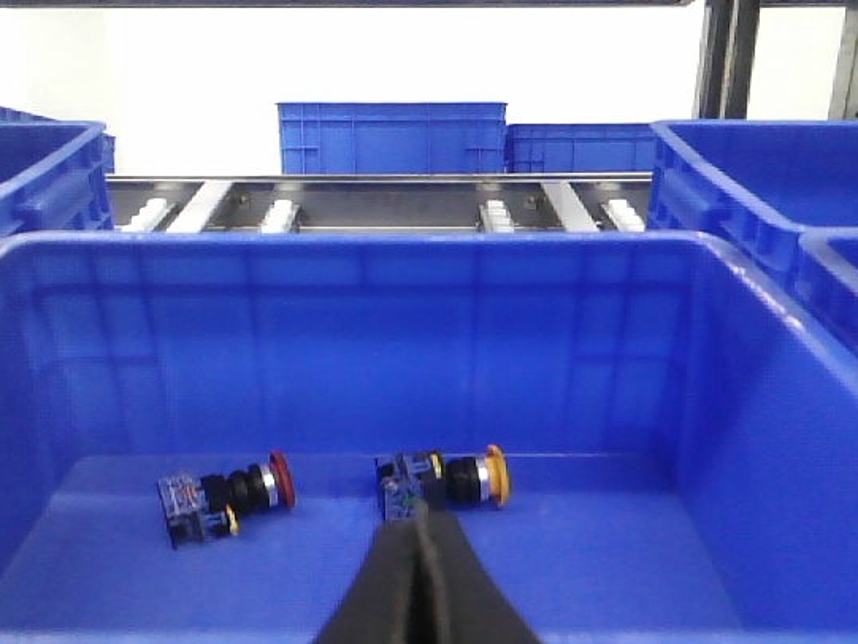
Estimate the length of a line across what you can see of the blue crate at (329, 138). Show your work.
Real size ≈ 42.2 cm
Edge pixels: (281, 138), (503, 138)
Size in the image = 503 - 281 = 222 px
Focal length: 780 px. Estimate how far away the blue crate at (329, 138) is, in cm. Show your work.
Distance from the camera = focal length * real size / size in the image = 780 * 42.2 / 222 = 148.3 cm
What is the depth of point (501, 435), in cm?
53.2
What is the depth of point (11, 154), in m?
0.768
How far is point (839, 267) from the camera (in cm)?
43.0
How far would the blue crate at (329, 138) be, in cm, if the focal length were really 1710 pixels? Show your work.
Distance from the camera = focal length * real size / size in the image = 1710 * 42.2 / 222 = 325.1 cm
